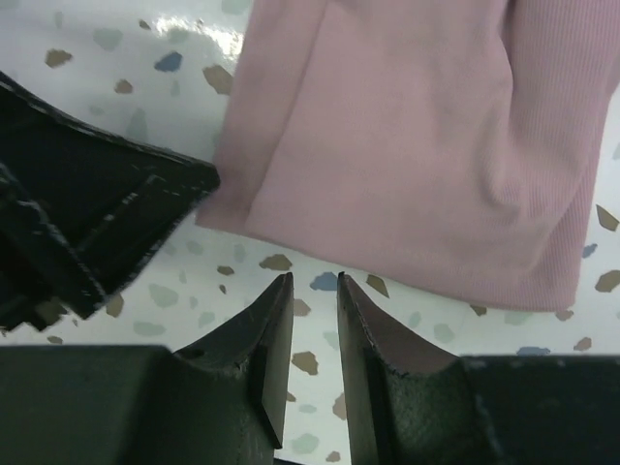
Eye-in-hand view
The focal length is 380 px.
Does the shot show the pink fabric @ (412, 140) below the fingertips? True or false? false
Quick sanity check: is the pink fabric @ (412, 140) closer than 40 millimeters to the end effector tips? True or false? false
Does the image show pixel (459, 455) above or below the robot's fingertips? below
